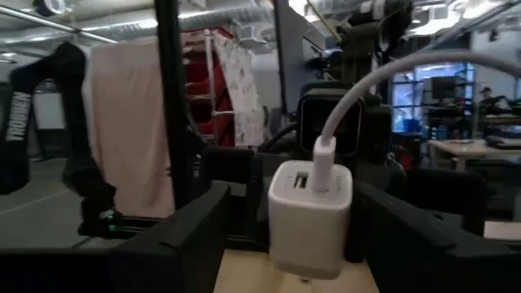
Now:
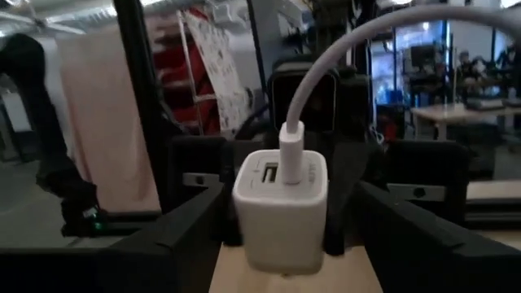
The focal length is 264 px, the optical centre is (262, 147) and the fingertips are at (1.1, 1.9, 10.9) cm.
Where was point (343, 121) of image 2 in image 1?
[365, 146]
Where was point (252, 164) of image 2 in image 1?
[286, 171]
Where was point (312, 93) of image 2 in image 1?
[345, 114]
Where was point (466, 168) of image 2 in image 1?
[485, 204]
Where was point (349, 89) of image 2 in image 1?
[373, 116]
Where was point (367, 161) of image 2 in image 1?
[388, 182]
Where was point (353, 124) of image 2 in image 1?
[374, 149]
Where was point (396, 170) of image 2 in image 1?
[414, 196]
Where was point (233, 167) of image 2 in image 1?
[261, 176]
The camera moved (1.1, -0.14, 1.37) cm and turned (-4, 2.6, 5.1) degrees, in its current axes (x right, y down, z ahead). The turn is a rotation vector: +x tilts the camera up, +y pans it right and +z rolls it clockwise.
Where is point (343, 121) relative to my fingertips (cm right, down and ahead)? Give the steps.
In image 1: (365, 146)
Lens distortion: small
With the camera's turn undone = (365, 146) rotated by (4, -2.6, -5.1) degrees = (351, 119)
Disparity in x = 351 - 343 = 8 px, too small to triangulate
Estimated depth ≈ 17.7 cm
Right of the camera = (x - centre x) * depth / focal length = (343 - 262) * 17.7 / 264 = 5.4 cm
Down from the camera = (y - centre y) * depth / focal length = (121 - 147) * 17.7 / 264 = -1.7 cm
Offset = (right, down, depth) - fingertips = (5.4, -1.7, 17.7) - (1.1, 1.9, 10.9) = (4.3, -3.6, 6.8) cm
Would the fingertips close on that exact spot? no
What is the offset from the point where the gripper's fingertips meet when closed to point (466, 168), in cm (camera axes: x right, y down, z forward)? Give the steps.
In image 1: (485, 204)
Lens distortion: small
With the camera's turn undone = (485, 204) rotated by (4, -2.6, -5.1) degrees = (466, 165)
Disparity in y = 165 - 168 = -3 px, too small to triangulate
Estimated depth ≈ 14.9 cm
Right of the camera ≈ 11.7 cm
Down from the camera ≈ 1.2 cm
Offset = (right, down, depth) - fingertips = (11.7, 1.2, 14.9) - (1.1, 1.9, 10.9) = (10.6, -0.7, 4.0) cm
Would the fingertips close on that exact spot? no
